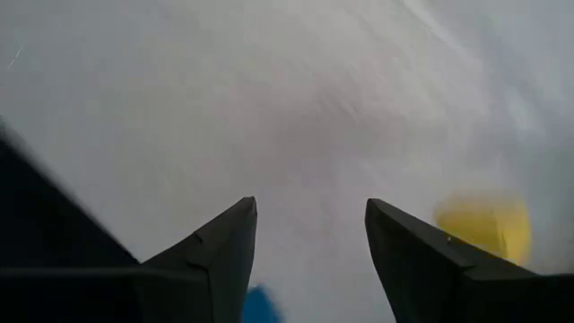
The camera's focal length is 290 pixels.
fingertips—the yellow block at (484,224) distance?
16.1 centimeters
